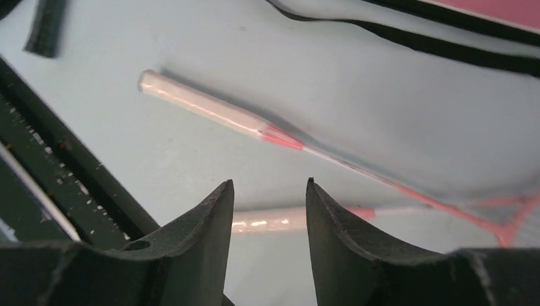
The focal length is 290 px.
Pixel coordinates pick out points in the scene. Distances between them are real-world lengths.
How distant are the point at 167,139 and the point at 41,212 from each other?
202 millimetres

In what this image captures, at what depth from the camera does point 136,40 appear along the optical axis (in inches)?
14.96

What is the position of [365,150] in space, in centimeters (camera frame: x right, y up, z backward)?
(10.5, 0.2, -32.1)

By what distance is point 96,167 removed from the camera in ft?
1.275

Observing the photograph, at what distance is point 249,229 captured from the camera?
0.320m

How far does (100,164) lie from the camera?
388 millimetres

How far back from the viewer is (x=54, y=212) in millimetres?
388

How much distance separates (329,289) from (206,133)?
0.290 m

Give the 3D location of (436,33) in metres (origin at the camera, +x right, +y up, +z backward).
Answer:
(0.180, 0.129, -0.313)

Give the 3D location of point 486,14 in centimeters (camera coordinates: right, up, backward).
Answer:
(21.9, 14.0, -29.2)

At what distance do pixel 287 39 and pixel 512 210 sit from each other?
0.979 feet

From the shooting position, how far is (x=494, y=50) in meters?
0.301

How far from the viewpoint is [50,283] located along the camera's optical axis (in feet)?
0.102

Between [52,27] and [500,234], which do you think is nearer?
[500,234]

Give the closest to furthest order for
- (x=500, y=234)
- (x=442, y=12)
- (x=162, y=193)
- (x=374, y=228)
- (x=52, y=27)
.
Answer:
(x=374, y=228) → (x=500, y=234) → (x=442, y=12) → (x=162, y=193) → (x=52, y=27)

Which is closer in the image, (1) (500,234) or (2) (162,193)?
(1) (500,234)

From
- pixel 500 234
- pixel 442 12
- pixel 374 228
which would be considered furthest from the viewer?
pixel 442 12

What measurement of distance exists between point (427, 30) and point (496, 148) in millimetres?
144

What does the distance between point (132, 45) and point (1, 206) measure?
0.287m

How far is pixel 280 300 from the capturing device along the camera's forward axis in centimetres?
33.3

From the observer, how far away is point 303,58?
0.339m

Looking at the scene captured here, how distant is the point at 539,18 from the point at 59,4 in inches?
22.15

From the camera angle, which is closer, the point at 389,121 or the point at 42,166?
the point at 389,121
